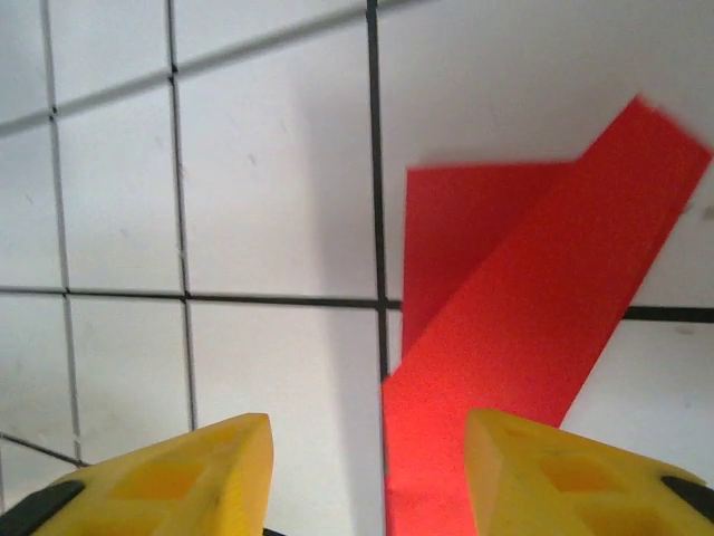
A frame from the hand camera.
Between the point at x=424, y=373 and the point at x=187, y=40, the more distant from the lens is the point at x=187, y=40.
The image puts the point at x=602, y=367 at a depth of 0.122 m.
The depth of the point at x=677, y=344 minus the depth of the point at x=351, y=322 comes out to -0.047 m.
